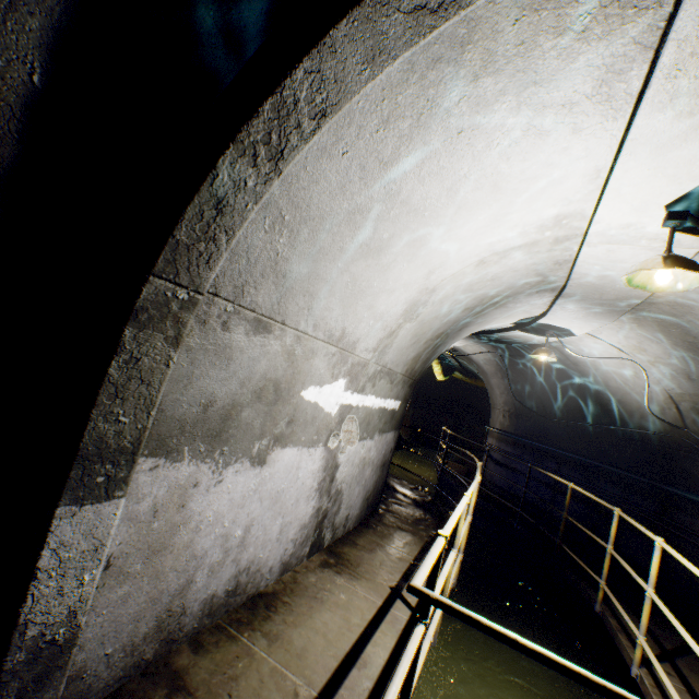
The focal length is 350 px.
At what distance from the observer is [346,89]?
1331 mm

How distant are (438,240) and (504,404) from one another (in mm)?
8536

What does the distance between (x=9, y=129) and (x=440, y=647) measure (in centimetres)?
575

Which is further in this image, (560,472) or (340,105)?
(560,472)

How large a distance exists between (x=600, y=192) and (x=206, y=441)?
3.34 m

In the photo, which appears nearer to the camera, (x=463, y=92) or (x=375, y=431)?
(x=463, y=92)

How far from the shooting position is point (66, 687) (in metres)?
1.69

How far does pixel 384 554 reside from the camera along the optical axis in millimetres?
4359

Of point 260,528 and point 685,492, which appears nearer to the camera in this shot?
point 260,528

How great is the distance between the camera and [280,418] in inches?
108

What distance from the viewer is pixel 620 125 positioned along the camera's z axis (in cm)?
206

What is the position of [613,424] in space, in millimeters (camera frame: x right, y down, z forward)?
(5280, 1498, 6996)

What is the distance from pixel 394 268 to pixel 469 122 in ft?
3.97

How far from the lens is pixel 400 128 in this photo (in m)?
1.85

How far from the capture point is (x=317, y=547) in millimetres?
3947

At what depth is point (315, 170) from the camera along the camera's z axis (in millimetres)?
1806

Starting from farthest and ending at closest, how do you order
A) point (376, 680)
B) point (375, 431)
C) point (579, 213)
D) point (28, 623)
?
point (375, 431) > point (579, 213) > point (376, 680) > point (28, 623)

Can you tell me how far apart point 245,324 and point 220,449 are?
0.83 m

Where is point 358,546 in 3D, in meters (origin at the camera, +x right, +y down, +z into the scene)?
(0.12, 2.47, 4.38)

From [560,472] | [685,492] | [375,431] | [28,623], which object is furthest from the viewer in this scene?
[560,472]

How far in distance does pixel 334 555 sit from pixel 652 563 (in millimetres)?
3272

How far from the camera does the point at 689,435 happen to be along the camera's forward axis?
5289mm

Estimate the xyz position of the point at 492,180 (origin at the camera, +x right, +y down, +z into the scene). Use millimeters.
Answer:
(1006, -1191, 2467)
